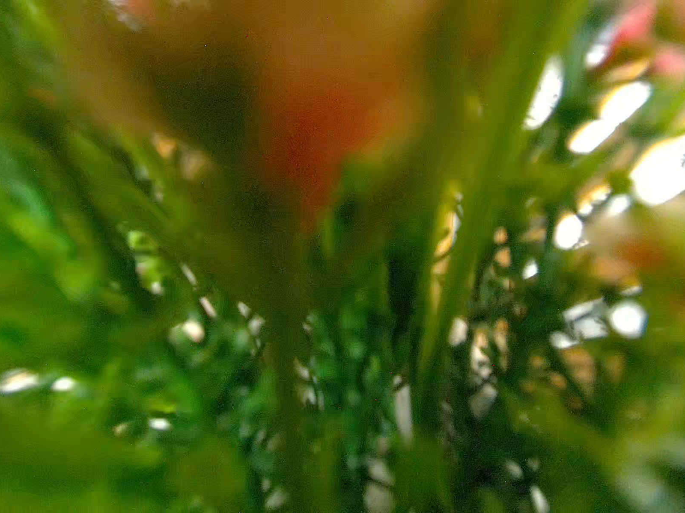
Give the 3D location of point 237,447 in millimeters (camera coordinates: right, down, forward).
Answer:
(-35, 60, 98)

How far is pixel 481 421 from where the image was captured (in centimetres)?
9.2

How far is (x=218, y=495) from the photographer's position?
0.083 meters

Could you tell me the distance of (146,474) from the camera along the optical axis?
2.72 inches

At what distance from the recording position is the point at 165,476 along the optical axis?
6.5 centimetres

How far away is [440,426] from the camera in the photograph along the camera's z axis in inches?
3.75

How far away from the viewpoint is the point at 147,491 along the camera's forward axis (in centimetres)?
6.1

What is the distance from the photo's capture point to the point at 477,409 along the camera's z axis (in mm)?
95

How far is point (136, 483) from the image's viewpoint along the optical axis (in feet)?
0.220

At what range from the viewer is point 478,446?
73mm
